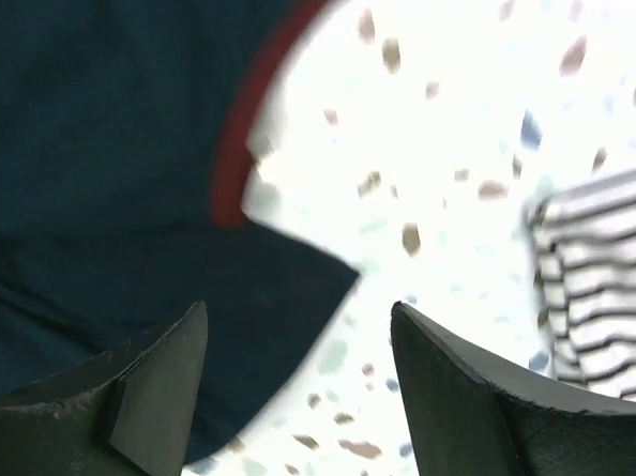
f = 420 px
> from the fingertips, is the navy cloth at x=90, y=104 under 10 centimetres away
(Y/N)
N
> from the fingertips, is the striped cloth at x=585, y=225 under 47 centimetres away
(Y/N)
Y
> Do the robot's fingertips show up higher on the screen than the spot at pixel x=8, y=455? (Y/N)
Y
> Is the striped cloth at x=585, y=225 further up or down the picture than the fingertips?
up
